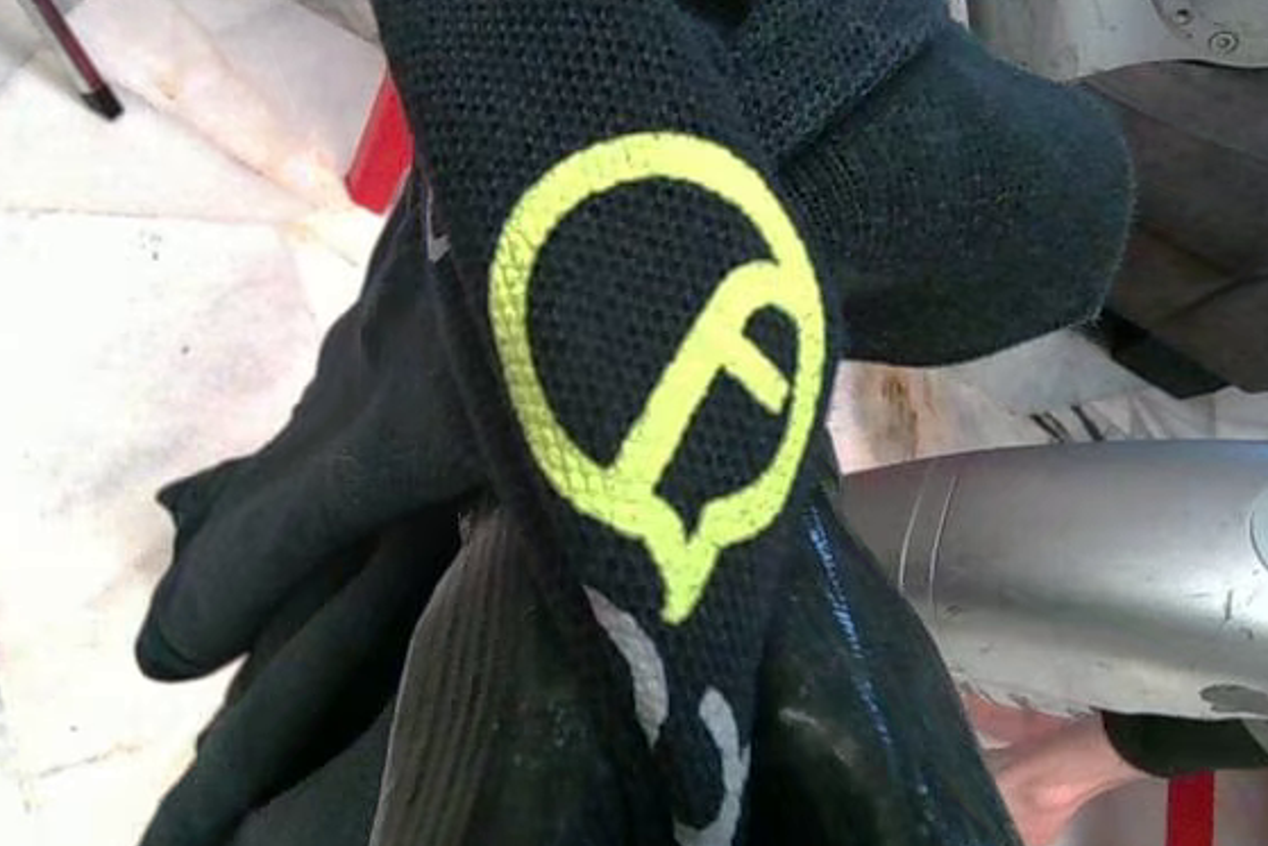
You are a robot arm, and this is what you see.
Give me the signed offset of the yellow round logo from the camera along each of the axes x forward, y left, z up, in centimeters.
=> [5.6, -0.3, -0.8]
